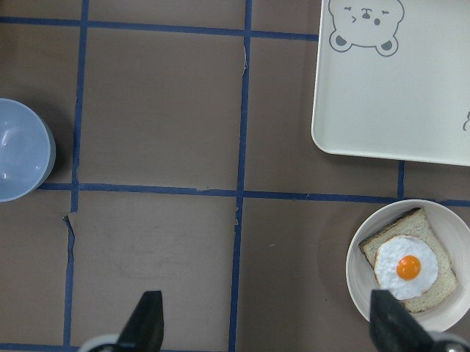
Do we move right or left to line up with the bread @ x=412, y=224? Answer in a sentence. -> In the photo, the bread @ x=412, y=224 is found to the right of the gripper.
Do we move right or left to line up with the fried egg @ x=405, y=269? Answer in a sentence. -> In the photo, the fried egg @ x=405, y=269 is found to the right of the gripper.
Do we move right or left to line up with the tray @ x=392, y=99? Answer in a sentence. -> In the photo, the tray @ x=392, y=99 is found to the right of the gripper.
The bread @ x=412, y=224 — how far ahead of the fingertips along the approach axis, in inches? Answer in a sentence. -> The bread @ x=412, y=224 lies ahead of the gripper tips, along the gripper axis, by 12.9in.
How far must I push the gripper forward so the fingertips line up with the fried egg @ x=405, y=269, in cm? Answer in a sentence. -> Measured along the approach axis, the fingertips are short of the fried egg @ x=405, y=269 by 30.6cm.
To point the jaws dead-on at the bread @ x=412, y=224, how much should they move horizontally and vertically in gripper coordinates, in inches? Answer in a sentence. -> In gripper coordinates, pointing the fingers straight at the bread @ x=412, y=224 calls for a shift of 9.3in right and 1.8in down.
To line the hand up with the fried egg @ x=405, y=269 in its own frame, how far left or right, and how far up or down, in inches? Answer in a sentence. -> In gripper coordinates, pointing the fingers straight at the fried egg @ x=405, y=269 calls for a shift of 8.7in right and 4.2in down.
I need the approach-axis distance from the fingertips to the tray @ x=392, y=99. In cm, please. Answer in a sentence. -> Counting only the direction the gripper points, the tray @ x=392, y=99 is ahead of the jaw tips by 36.7cm.
